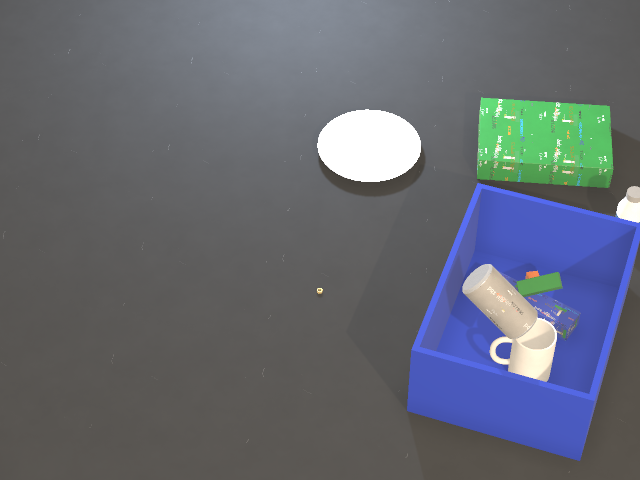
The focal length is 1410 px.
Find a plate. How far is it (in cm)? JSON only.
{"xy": [369, 145], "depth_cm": 282.9}
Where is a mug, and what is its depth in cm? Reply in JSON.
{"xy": [530, 351], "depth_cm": 235.3}
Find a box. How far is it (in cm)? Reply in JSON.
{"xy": [545, 142], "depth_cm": 276.2}
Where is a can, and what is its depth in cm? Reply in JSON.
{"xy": [500, 301], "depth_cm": 231.0}
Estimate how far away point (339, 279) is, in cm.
259.8
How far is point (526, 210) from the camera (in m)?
2.517
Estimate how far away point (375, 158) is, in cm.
280.4
